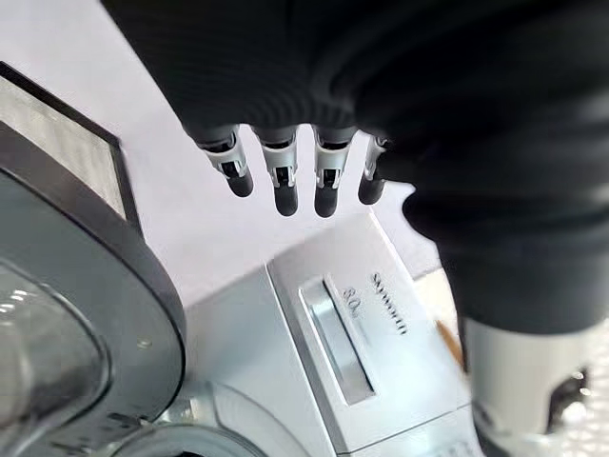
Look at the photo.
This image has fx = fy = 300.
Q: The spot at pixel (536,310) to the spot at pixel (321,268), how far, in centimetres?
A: roughly 27.2 centimetres
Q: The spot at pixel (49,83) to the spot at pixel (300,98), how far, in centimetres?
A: roughly 123.9 centimetres
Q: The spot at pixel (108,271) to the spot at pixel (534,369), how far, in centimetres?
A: roughly 18.6 centimetres
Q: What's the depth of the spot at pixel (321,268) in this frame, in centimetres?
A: roughly 32.8 centimetres
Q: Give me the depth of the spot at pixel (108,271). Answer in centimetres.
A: roughly 16.1 centimetres
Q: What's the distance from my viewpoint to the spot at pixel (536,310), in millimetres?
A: roughly 58 millimetres
